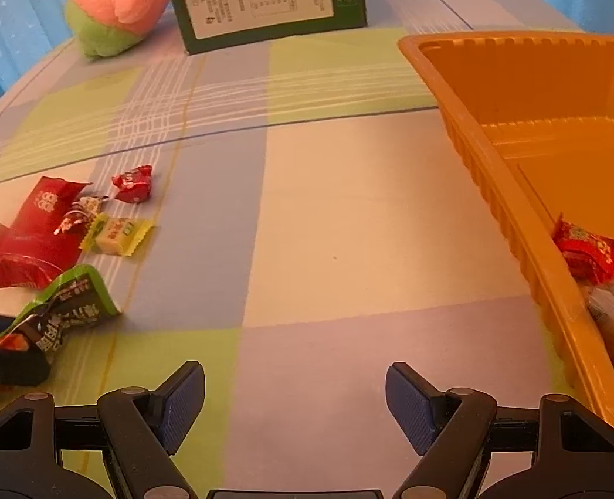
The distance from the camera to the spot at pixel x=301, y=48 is 409 mm.
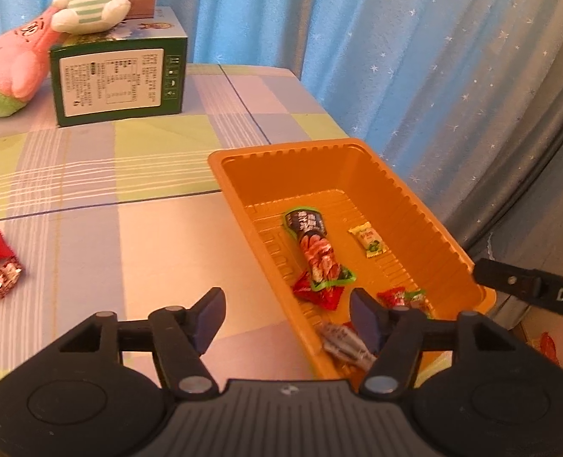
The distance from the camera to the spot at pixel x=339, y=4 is 614 mm.
